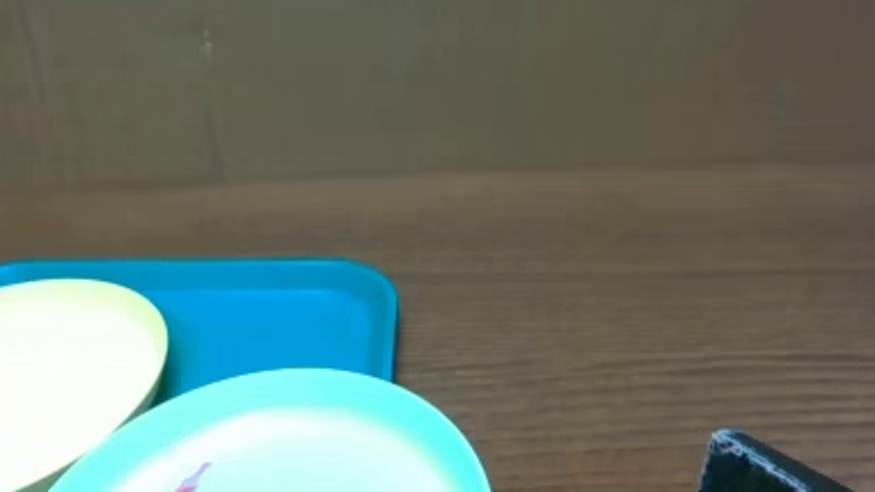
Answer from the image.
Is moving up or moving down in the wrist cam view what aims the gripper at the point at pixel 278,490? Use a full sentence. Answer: Judging by the wrist camera, the tool tip reaches alignment with the point at pixel 278,490 by moving down.
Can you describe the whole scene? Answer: A blue tray with rounded corners lies on a brown wood-grain surface at the left. Two round dishes, one pale yellow and one light turquoise, are in front of or on it, and both are cut off by the edges of the photo. A dark, worn-looking piece, probably part of the gripper, pokes in at the bottom right.
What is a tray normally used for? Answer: A tray is normally used for carrying or holding items such as food and dishes.
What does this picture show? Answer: It shows a close view of two pale round dishes and a blue tray on a brown wood-grain surface, with a dark, worn tip at the bottom right.
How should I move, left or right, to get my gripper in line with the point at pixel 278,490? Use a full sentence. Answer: To grasp the point at pixel 278,490, the jaws have to slide left.
